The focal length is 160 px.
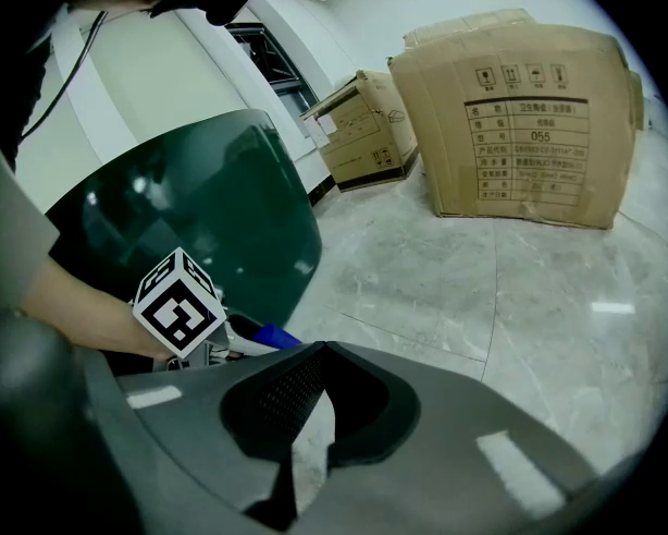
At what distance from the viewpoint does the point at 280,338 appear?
21.7 centimetres

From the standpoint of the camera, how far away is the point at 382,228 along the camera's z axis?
54.8 cm

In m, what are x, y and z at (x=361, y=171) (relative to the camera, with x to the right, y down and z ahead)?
(0.154, -0.522, 0.814)

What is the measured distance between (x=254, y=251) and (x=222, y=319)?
0.25 meters

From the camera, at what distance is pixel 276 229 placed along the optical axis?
407mm

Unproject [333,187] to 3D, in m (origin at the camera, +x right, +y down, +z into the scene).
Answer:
(-0.002, -0.608, 1.181)

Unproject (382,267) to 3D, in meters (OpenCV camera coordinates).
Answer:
(0.131, 0.000, 0.436)

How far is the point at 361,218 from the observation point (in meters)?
0.66

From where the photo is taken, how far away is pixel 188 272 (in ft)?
0.40

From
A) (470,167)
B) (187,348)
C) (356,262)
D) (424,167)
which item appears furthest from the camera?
(356,262)

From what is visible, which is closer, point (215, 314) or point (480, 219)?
point (215, 314)

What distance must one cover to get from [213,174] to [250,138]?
0.14 meters

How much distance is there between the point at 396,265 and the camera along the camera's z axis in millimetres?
417

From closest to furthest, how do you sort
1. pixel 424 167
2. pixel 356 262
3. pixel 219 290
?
1. pixel 219 290
2. pixel 424 167
3. pixel 356 262

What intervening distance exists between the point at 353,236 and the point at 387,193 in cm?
30.8

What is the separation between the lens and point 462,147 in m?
0.26

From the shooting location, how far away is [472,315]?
0.25 meters

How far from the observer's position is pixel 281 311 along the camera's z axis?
0.44 m

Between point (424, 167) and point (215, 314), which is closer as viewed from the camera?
point (215, 314)

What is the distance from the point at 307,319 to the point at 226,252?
0.27m

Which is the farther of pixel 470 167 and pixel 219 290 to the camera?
pixel 470 167

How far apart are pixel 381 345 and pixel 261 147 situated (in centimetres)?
52.8

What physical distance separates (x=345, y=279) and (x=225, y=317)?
360 millimetres
